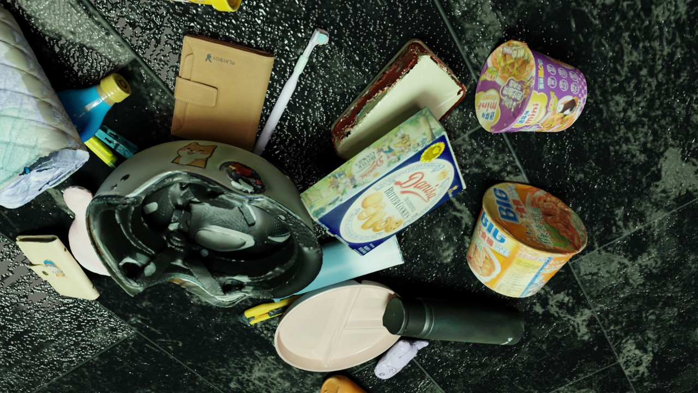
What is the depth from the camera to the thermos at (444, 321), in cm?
84.2
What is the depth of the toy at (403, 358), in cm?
92.2
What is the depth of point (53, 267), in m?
0.710
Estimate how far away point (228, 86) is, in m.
0.604
